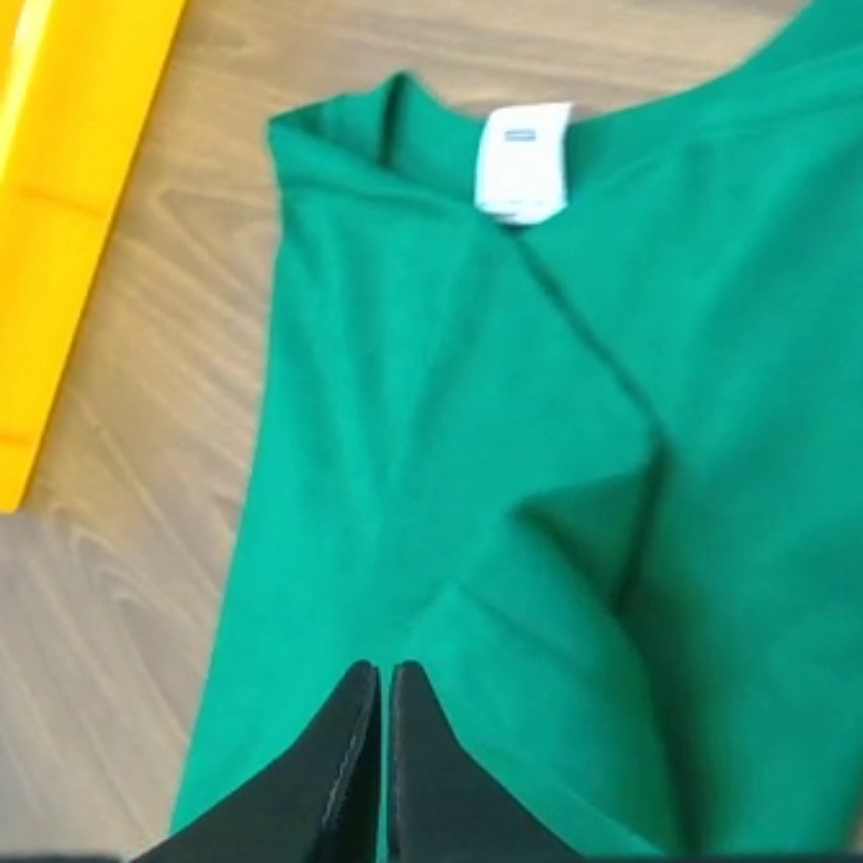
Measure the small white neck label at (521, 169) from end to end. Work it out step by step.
True size ≈ 3.0 cm
Opposite edges: (518, 225), (525, 107)
Size in the image = √((525 − 518)² + (225 − 107)²) = 118 px
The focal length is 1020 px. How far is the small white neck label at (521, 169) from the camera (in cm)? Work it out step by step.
Distance from the camera = focal length × true size ÷ size in the image = 1020 × 3.0 ÷ 118 = 25.9 cm
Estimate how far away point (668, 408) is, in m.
0.230
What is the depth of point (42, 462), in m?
0.530
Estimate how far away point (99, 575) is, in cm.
46.9
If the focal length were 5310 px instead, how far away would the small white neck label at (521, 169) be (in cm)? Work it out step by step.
Distance from the camera = focal length × true size ÷ size in the image = 5310 × 3.0 ÷ 118 = 135.0 cm
